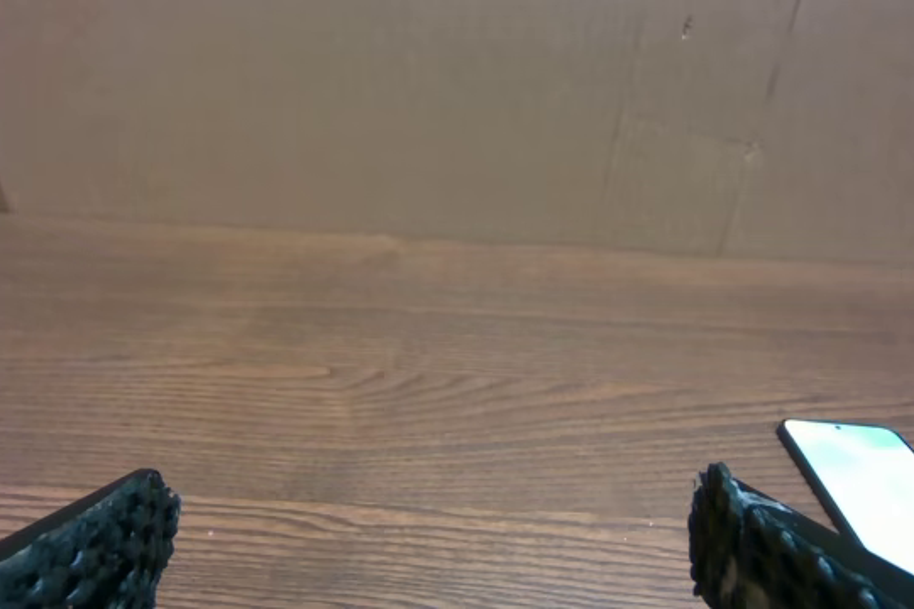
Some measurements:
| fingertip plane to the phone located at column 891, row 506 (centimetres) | 16 |
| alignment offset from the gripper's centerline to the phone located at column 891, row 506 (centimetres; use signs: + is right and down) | (26, 17) |
